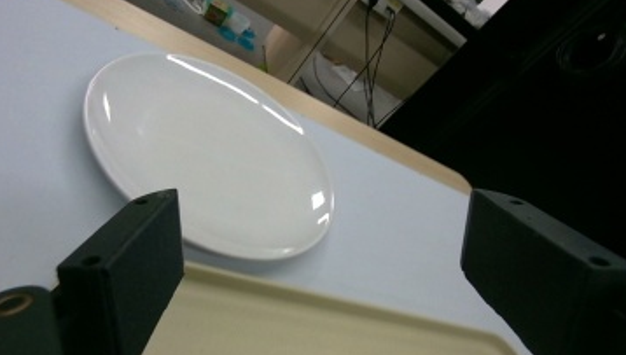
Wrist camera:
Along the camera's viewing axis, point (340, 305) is 10.3 in out.
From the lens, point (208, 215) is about 9.9 in away.
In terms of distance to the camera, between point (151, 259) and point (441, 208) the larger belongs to point (441, 208).
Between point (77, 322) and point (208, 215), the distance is 7.5 in.
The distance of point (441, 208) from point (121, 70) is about 15.9 in.
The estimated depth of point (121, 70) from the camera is 10.6 in.
